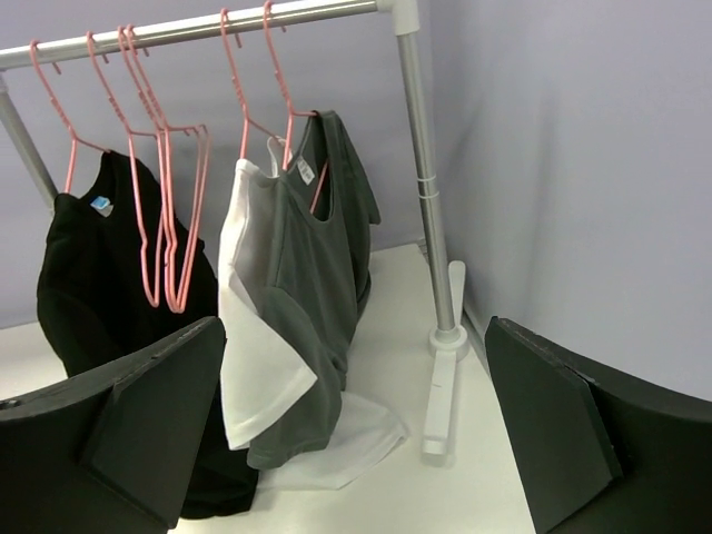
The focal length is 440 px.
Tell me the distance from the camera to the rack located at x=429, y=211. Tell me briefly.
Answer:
Somewhere near 508 mm.
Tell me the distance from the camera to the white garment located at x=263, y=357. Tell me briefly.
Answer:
Somewhere near 351 mm.
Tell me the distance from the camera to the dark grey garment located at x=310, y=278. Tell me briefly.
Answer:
Somewhere near 455 mm.
